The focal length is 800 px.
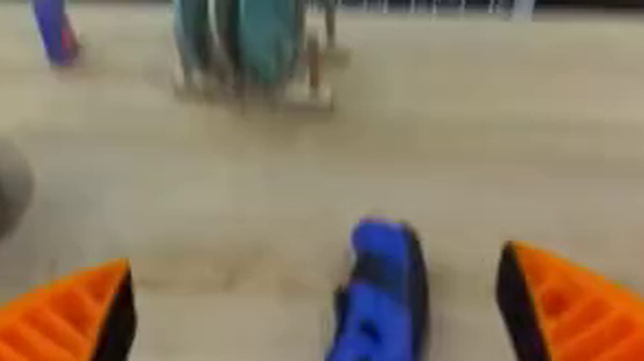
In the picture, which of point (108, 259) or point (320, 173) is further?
point (320, 173)

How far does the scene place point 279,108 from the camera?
628 mm

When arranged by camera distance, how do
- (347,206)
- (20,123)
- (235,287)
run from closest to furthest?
(235,287) < (347,206) < (20,123)

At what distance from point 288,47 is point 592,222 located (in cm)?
25.2

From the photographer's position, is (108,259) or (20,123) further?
(20,123)

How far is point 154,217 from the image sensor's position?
1.812 feet

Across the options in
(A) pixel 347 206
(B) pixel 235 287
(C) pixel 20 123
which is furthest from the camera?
(C) pixel 20 123

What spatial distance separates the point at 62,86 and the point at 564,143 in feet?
1.30

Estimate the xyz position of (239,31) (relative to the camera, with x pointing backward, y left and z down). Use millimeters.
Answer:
(-578, 59, -106)

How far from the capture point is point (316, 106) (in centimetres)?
61.9

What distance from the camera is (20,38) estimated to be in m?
0.69

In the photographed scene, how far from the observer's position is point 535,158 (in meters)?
0.59

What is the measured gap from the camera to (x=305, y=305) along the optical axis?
50.3cm

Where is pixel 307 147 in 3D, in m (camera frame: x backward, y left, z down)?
(-0.599, 0.011, -0.024)

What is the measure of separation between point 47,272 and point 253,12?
229 mm

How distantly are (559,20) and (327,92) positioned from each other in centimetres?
22.9

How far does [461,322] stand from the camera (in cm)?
49.4

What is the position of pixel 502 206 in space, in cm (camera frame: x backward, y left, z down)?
(-55.9, -12.5, 1.9)

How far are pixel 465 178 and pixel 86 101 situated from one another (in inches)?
11.88

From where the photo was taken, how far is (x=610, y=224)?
1.796 feet

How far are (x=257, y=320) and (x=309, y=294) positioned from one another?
0.04 m

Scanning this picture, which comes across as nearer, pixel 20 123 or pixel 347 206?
pixel 347 206

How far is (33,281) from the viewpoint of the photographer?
516 millimetres
